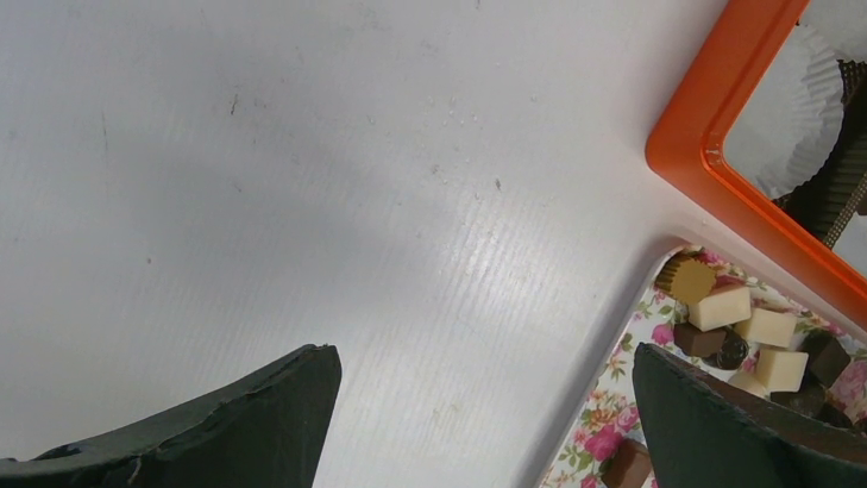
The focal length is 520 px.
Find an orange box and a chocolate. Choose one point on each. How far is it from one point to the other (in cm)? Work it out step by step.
Orange box: at (714, 155), depth ≈ 24.5 cm
Chocolate: at (722, 307), depth ≈ 31.2 cm
Gap across the image ≈ 8.2 cm
Depth gap = 31.2 - 24.5 = 6.7 cm
Distance = √(gap across the image² + depth gap²) = √(8.2² + 6.7²) = 10.6 cm
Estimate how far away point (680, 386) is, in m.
0.11
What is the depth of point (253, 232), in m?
0.25
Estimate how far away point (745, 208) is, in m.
0.27
